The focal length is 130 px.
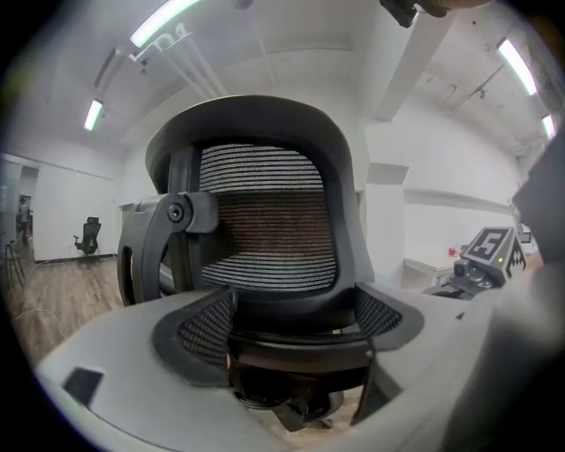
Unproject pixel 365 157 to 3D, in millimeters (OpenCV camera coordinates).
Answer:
(650, -586, 985)

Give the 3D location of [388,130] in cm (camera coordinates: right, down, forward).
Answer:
(90.0, -87.3, 89.5)

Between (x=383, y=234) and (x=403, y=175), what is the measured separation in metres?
0.574

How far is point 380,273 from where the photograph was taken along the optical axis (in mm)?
1035

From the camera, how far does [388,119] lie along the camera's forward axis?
87.7 cm

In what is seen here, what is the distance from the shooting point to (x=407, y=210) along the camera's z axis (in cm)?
110.8

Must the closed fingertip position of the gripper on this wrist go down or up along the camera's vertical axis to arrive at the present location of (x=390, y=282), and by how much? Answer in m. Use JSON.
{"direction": "down", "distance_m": 0.482}

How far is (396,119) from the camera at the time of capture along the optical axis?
35.03 inches

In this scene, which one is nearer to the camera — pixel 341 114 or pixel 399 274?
pixel 399 274

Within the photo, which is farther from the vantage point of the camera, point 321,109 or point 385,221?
point 321,109

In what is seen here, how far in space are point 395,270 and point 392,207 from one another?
58.6cm

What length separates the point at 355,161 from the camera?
3.730 ft

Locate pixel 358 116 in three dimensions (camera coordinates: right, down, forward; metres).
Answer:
(0.744, -1.181, 1.115)

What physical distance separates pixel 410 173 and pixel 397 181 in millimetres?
324

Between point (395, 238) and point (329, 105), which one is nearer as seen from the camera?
point (395, 238)

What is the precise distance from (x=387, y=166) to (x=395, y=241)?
661 mm

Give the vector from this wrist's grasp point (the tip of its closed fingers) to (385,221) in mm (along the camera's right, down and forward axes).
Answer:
(837, -94, 932)

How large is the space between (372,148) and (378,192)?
1.247 feet

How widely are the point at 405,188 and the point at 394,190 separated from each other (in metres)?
0.256

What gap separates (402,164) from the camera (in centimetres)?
88.0

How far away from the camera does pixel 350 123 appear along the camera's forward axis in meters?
1.134

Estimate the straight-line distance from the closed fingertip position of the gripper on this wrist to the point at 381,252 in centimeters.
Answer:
124.3

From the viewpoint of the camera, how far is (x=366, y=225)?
42.46 inches

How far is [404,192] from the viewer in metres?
1.107
